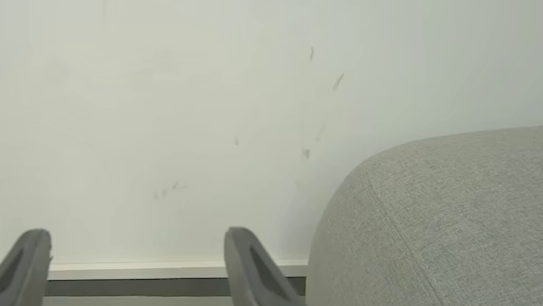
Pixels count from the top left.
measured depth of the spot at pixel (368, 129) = 23.6 in
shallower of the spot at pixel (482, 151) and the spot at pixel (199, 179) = the spot at pixel (482, 151)
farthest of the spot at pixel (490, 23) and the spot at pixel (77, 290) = the spot at pixel (77, 290)
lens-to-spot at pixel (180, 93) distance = 21.8 in
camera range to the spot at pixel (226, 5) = 20.6 in
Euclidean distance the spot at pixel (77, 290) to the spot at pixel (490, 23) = 26.4 in
